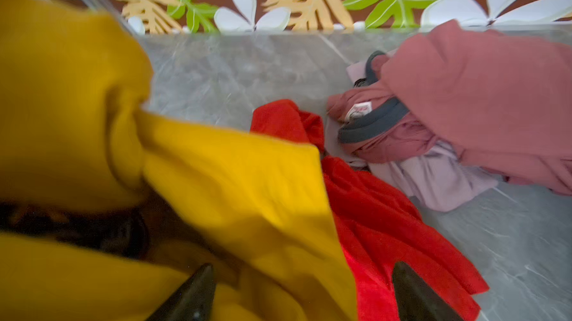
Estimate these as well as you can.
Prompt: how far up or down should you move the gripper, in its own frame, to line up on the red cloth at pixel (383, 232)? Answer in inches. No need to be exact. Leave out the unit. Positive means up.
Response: -3

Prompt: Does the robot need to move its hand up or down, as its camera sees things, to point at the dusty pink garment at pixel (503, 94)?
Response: up

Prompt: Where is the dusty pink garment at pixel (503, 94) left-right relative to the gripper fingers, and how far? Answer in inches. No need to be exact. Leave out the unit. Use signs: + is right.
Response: +9

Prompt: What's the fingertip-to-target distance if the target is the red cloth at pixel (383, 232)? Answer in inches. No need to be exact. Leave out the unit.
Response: 6

